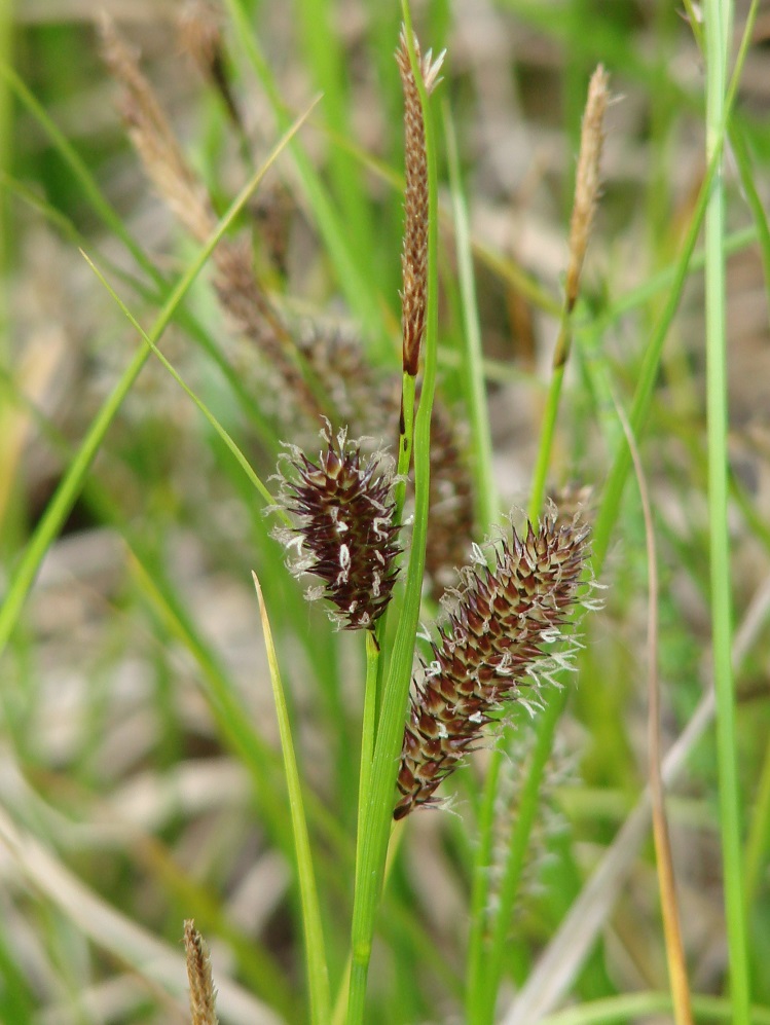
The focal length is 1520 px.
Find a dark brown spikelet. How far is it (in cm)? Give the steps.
Pixel: (414, 203)
Edges: (414, 39), (414, 375)
Span in pixels = 375 − 39 = 336 px
True span ≈ 2.5 cm
Depth = focal length × true span ÷ span in pixels = 1520 × 2.5 ÷ 336 = 11.3 cm
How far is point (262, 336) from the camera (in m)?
0.165
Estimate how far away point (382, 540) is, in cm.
11.4
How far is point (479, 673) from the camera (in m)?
0.118
